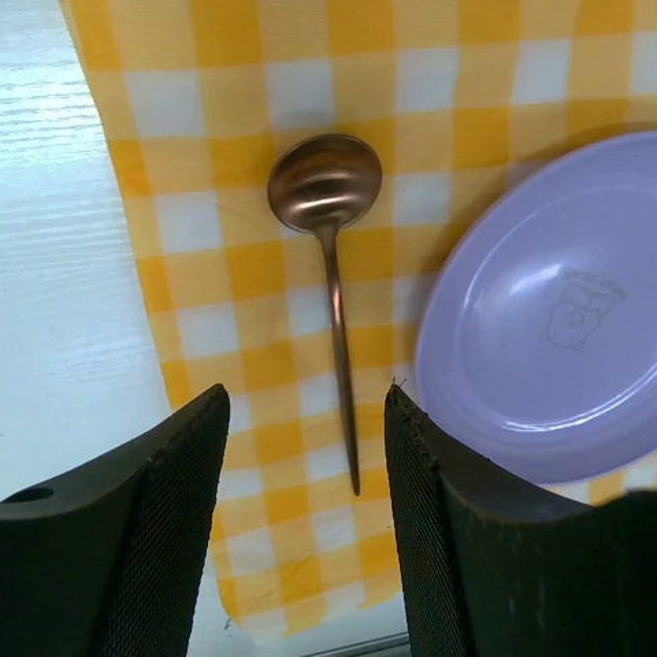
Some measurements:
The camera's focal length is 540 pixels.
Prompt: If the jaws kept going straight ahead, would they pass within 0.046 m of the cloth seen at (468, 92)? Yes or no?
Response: No.

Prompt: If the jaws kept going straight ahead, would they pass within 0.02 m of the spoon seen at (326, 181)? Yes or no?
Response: Yes.

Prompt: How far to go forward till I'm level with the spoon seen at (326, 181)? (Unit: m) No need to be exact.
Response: 0.10

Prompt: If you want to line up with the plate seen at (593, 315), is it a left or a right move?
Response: right

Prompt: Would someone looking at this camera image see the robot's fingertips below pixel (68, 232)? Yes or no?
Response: Yes.

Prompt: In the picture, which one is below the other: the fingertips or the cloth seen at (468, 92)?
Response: The fingertips.

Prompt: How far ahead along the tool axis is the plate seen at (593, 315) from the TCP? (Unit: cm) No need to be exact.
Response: 11

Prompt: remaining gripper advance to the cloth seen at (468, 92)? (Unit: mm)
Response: 138

